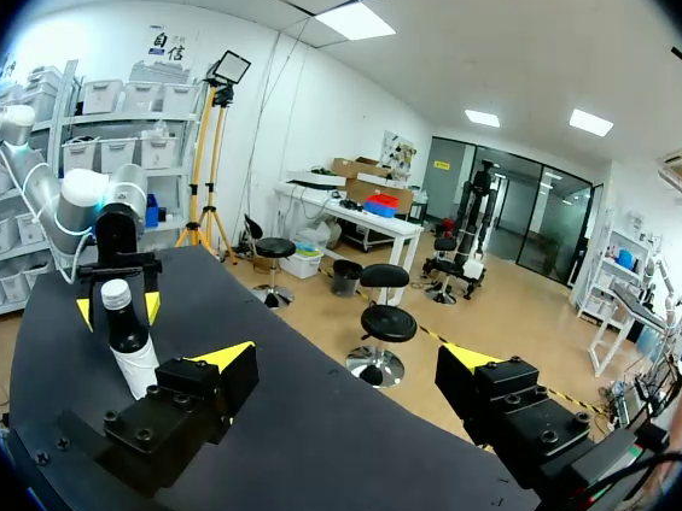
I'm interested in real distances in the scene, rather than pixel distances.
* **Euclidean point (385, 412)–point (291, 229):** 9.4 ft.
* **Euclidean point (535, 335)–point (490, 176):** 6.0 ft.
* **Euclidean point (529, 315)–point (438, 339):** 5.5 ft.
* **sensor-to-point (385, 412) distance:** 1.1 ft.
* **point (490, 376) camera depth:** 0.2 ft.
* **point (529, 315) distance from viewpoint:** 8.2 ft.
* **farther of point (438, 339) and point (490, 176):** Point (490, 176).
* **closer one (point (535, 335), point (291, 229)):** Point (535, 335).
